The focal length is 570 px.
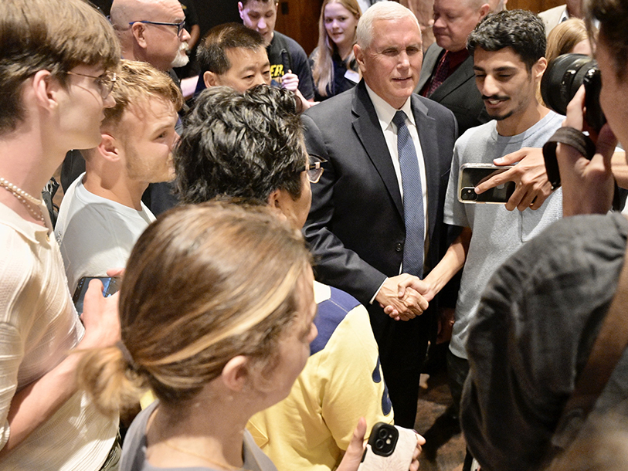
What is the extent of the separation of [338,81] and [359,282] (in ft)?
8.07

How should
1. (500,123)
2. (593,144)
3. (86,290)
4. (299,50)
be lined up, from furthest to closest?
(299,50) → (500,123) → (86,290) → (593,144)

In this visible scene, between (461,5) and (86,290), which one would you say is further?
(461,5)

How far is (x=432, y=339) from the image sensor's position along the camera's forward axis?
2.53 meters

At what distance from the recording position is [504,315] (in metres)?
0.66

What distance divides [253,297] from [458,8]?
280 centimetres

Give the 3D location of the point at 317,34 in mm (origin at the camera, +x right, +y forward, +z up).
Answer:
(37, 6017, 2115)

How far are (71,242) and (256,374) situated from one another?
0.94m

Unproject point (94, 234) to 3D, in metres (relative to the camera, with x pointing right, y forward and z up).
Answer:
(-0.56, 1.54, 0.00)

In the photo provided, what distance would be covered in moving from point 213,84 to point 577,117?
7.47ft

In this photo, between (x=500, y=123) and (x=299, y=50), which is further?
(x=299, y=50)

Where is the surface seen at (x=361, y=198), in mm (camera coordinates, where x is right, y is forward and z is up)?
(182, 2156, 139)

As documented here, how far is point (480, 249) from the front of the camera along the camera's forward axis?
2044 mm

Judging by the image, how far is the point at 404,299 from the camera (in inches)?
82.0

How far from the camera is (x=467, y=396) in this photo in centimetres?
77

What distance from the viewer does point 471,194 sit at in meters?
1.50

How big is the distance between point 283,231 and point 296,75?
338 centimetres

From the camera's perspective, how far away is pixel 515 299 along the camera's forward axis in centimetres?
64

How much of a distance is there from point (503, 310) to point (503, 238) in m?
1.39

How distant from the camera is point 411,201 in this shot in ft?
7.25

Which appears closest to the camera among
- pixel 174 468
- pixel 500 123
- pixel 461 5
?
pixel 174 468

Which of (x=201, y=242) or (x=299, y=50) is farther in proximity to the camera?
(x=299, y=50)

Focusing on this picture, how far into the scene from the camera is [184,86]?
11.9ft
